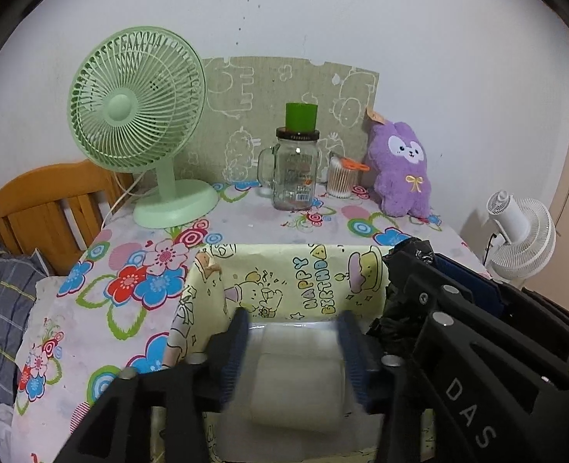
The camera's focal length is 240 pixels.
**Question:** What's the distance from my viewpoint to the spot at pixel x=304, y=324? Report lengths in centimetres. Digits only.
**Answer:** 20.9

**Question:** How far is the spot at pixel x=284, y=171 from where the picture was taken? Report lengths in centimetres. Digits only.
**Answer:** 38.7

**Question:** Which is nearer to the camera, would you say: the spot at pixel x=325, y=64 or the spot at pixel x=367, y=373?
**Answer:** spot at pixel x=367, y=373

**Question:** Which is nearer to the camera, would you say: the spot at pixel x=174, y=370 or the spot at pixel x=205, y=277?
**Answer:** spot at pixel x=174, y=370

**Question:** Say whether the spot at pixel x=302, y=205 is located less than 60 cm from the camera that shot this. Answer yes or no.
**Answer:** yes

